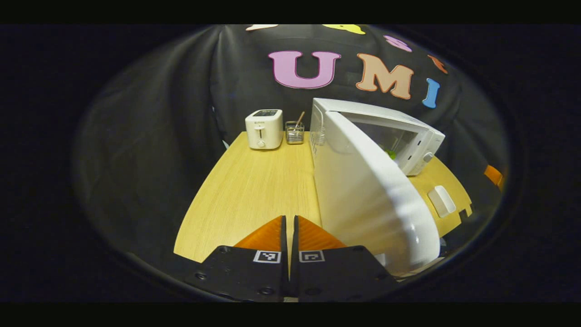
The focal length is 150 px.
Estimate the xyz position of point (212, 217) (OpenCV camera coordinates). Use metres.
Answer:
(-0.183, 0.137, 0.283)

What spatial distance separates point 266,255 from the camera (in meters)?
0.069

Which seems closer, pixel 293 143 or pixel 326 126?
pixel 326 126

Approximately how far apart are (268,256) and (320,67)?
70.9 centimetres

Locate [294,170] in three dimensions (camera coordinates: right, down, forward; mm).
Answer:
(13, 15, 455)

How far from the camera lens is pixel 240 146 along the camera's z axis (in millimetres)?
574

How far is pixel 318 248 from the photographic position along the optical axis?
3.27 inches

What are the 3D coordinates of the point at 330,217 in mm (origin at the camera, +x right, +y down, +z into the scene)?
(68, 101, 230)

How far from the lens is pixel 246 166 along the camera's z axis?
45.8cm

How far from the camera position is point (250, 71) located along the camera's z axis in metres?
0.523

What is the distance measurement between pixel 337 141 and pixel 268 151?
37.1 cm

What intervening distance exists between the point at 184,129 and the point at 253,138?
30.6cm

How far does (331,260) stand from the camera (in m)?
0.063

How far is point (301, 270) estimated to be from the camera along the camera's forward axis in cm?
5.7

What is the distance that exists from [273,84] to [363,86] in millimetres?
420

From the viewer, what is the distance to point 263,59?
0.489 metres

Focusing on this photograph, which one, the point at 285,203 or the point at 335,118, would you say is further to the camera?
the point at 285,203

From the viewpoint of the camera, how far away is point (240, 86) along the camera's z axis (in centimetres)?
56.4

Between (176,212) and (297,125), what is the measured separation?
659 millimetres

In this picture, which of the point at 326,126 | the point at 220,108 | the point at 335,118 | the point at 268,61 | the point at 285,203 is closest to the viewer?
the point at 335,118

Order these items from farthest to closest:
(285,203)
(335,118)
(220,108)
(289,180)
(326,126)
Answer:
(220,108) → (289,180) → (285,203) → (326,126) → (335,118)

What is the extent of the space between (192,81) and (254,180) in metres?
0.555

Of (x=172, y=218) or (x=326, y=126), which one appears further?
(x=172, y=218)
